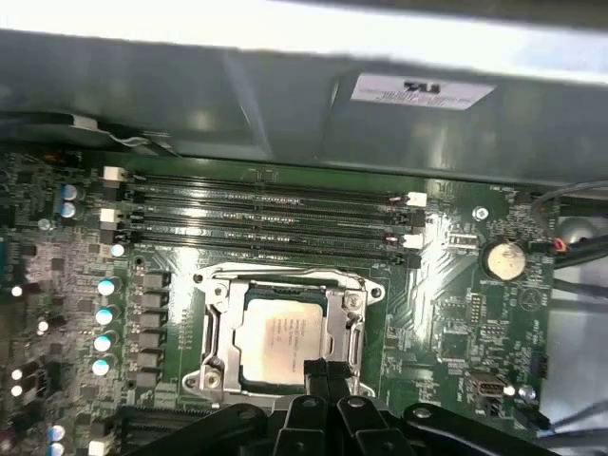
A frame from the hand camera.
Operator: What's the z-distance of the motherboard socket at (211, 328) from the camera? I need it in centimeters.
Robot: 19.7 cm
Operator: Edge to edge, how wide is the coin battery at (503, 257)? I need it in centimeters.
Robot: 2.3 cm
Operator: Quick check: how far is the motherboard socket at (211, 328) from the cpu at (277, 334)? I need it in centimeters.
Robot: 3.5 cm
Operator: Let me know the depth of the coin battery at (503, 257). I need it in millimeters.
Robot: 198 mm
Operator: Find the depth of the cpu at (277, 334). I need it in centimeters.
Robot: 19.5 cm
